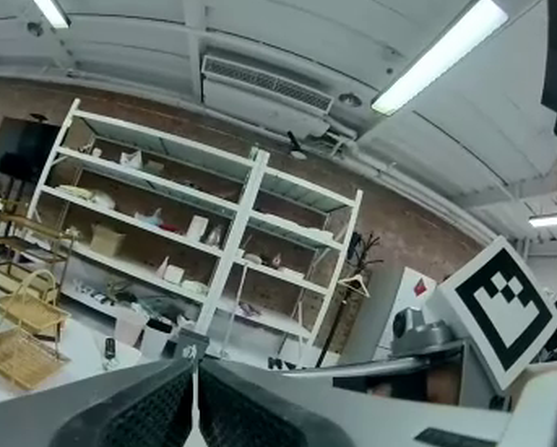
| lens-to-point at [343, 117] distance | 9 ft |
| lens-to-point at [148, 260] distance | 8 ft |
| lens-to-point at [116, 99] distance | 8 ft |
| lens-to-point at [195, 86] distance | 8 ft |
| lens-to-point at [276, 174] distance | 7 ft |
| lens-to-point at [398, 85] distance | 5 ft |
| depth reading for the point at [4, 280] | 4 ft |
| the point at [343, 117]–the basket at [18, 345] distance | 11 ft |
